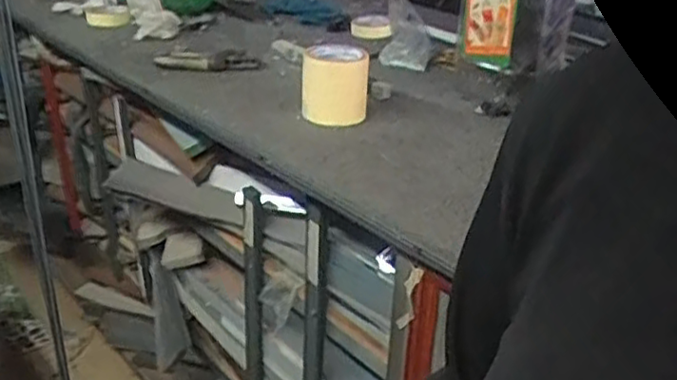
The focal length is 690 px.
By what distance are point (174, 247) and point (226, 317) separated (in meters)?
0.17

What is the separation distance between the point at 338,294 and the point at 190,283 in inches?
18.93

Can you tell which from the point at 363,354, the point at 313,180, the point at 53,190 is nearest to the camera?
the point at 313,180

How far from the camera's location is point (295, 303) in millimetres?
1031

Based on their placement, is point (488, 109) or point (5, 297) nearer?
point (488, 109)

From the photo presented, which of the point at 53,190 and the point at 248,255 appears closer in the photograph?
the point at 248,255

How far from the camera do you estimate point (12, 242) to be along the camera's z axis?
2.16 meters

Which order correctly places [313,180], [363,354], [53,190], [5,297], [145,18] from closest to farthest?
[313,180], [363,354], [145,18], [53,190], [5,297]

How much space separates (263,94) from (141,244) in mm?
465

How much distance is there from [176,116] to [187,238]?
279mm

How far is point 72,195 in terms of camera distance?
1.72 meters

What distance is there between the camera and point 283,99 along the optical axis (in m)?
1.07

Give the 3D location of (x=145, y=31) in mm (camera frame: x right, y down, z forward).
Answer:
(-367, -302, 1309)

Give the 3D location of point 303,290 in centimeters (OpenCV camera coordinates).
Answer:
(-5.1, 14.6, 100.2)

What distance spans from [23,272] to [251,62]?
1.43m

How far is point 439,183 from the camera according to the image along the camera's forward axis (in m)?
0.83

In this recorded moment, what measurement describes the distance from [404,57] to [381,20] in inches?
9.03

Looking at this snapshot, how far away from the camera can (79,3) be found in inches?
56.77

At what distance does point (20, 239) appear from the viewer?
215.7 centimetres

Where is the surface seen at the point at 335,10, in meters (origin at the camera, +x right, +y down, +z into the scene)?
(-0.008, -0.405, 1.549)

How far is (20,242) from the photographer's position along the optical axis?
2170 millimetres

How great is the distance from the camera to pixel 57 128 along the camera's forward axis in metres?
1.59

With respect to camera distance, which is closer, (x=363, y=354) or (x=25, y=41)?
(x=363, y=354)
